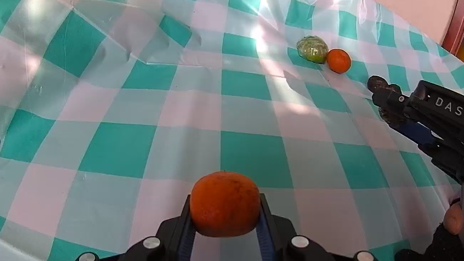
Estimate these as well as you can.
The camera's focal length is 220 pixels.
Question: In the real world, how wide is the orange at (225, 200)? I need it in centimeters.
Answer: 3.3 cm.

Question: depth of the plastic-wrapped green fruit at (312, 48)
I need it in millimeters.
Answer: 328 mm.

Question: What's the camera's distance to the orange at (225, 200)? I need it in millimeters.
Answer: 95 mm.

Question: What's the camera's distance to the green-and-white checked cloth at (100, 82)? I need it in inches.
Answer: 8.4 in.

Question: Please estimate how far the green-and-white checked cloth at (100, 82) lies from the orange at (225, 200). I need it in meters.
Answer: 0.210 m.

